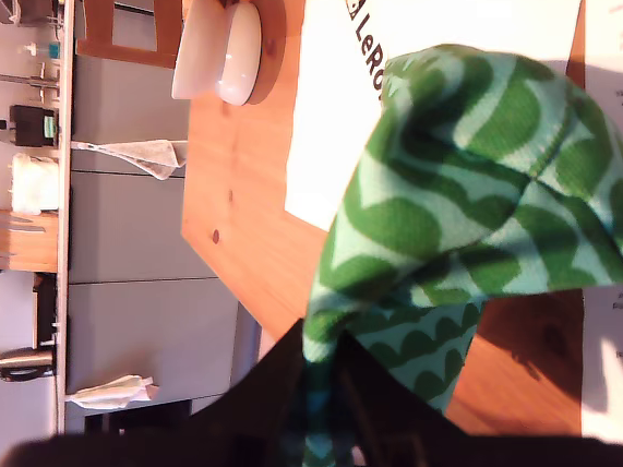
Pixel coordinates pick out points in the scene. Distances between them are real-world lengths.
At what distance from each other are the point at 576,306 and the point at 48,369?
7.934 ft

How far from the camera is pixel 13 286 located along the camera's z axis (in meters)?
2.26

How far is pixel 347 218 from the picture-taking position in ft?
0.31

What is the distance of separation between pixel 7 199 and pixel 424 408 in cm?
250.9

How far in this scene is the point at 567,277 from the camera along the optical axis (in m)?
0.10

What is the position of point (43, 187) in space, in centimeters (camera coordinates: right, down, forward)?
(-113.1, -19.5, 208.6)

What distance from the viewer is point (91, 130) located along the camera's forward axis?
1852mm

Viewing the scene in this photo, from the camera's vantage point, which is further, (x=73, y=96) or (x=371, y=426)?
(x=73, y=96)

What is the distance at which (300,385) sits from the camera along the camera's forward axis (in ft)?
0.33

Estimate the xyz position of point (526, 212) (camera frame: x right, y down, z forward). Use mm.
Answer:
(41, -4, 95)

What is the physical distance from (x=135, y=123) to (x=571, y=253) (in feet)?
6.57

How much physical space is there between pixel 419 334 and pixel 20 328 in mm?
2597

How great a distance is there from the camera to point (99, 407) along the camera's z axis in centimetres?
206.6

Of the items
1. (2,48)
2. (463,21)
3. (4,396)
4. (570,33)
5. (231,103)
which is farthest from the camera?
(4,396)

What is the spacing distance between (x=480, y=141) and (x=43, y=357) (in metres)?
2.48

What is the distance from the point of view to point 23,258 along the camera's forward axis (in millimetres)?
2196

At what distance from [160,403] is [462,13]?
225.6cm

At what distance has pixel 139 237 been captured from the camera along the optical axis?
2.01m

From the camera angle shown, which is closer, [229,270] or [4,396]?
[229,270]

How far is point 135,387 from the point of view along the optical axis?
2.11 m

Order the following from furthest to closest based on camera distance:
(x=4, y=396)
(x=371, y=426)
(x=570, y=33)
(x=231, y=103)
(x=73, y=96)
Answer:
(x=4, y=396), (x=73, y=96), (x=231, y=103), (x=570, y=33), (x=371, y=426)

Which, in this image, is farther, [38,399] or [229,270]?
[38,399]

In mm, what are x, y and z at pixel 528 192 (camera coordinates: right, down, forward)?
(42, -8, 96)
